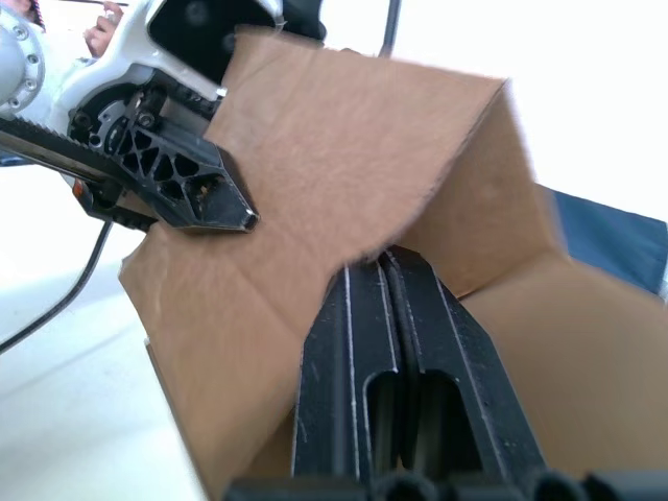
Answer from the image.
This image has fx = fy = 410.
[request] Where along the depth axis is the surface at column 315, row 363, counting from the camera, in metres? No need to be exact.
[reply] 0.06 m.
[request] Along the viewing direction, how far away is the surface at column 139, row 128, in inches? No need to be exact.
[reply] Roughly 6 in from the viewpoint.
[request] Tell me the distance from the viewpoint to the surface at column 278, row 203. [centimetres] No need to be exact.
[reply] It's about 11 cm away.
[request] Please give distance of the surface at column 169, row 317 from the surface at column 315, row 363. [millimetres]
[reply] 76 mm or so.
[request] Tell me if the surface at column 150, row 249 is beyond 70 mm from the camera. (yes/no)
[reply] Yes.
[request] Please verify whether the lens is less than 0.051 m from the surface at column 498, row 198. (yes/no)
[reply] No.
